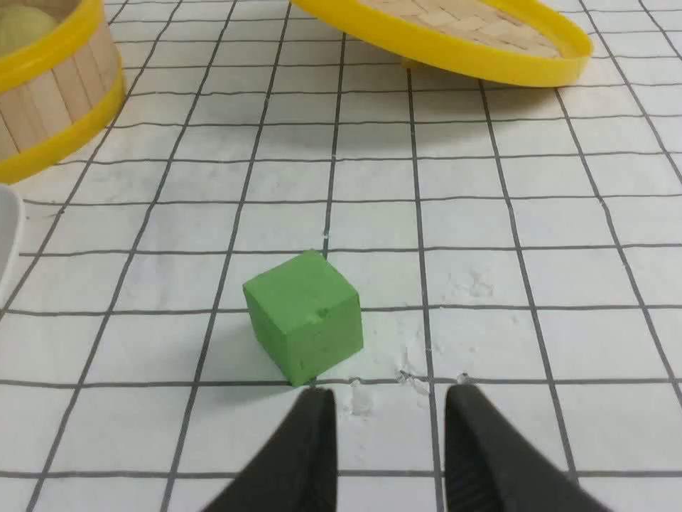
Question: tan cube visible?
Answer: no

Question: At which pixel can you see a green cube, and how far away, in inches?
Answer: (304, 316), 9.6 inches

